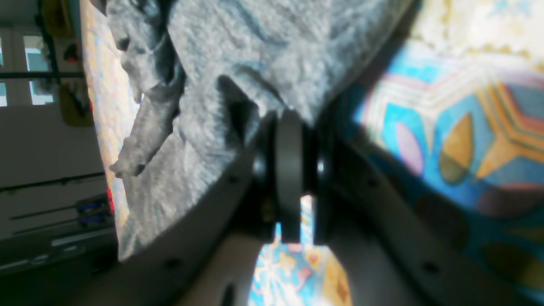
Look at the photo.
In this image, the depth of point <513, 54> is roughly 88 mm.
Point <410, 184> has a depth from the camera of 123 mm.
In this image, the depth of point <448, 34> is roughly 102 mm.
Of point <390, 73> and point <366, 181>, the one with the larger depth is point <390, 73>.
